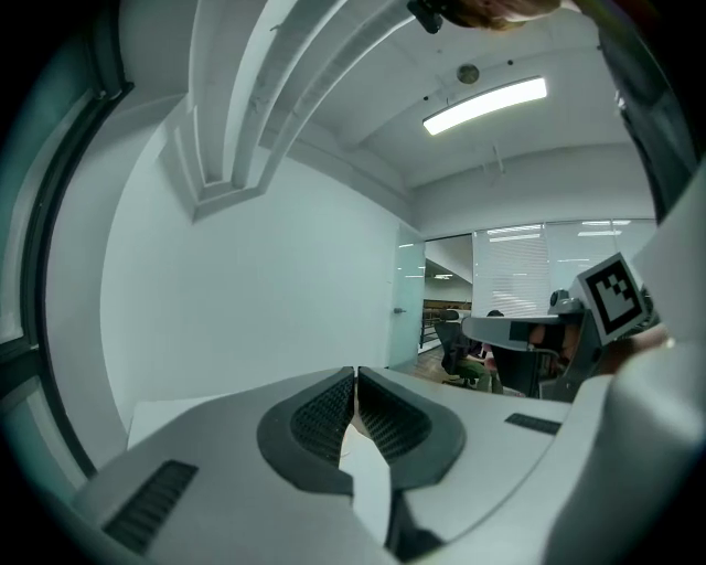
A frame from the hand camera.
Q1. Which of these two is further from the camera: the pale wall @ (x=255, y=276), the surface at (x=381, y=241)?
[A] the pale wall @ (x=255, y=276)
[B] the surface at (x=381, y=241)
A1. B

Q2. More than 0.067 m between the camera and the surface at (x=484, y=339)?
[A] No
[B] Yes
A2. B

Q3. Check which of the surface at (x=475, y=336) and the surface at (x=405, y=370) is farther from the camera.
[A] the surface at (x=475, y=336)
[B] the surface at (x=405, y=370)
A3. B

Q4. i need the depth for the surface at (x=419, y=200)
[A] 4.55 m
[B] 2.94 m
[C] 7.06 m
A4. B

